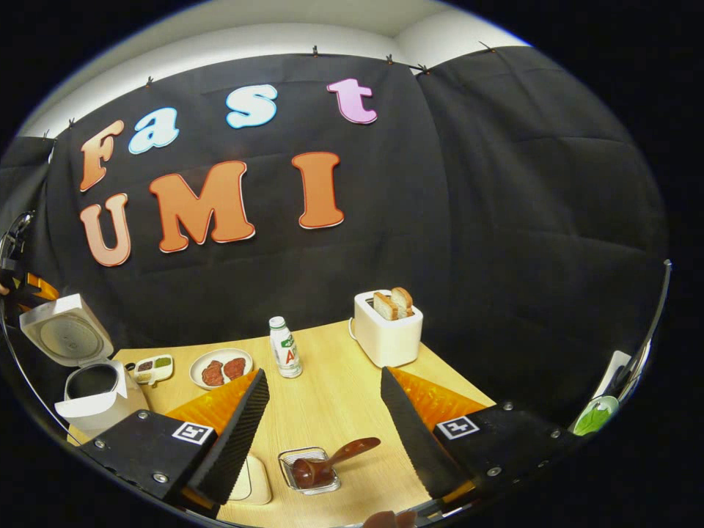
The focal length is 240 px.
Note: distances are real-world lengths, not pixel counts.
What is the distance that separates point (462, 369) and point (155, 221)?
4.585ft

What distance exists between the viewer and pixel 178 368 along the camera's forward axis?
0.51 metres

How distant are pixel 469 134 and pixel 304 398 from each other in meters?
1.12

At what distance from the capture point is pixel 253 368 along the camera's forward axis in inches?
21.58

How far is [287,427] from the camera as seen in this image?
0.35 metres

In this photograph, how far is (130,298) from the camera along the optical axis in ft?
1.98

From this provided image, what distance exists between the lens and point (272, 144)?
0.66m

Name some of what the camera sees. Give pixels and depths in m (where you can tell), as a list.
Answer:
- white toaster (389, 330): 0.481 m
- small wire holder (288, 470)
- small bottle (285, 348): 0.486 m
- dark wooden spoon (336, 455)
- pale flat container (253, 479)
- cooker (97, 400)

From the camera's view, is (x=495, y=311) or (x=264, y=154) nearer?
(x=264, y=154)

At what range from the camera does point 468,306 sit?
2.864ft

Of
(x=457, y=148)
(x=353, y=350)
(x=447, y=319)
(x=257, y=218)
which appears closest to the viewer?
(x=353, y=350)

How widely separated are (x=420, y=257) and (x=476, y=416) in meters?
0.89

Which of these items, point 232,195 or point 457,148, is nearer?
point 232,195

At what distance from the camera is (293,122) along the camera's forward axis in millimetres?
665

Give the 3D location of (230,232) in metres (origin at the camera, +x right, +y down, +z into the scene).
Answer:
(-0.385, -0.116, 0.678)

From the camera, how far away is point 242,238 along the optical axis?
2.283 feet

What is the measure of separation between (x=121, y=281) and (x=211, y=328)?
442mm

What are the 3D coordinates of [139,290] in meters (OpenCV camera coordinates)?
(-0.785, 0.108, 0.610)
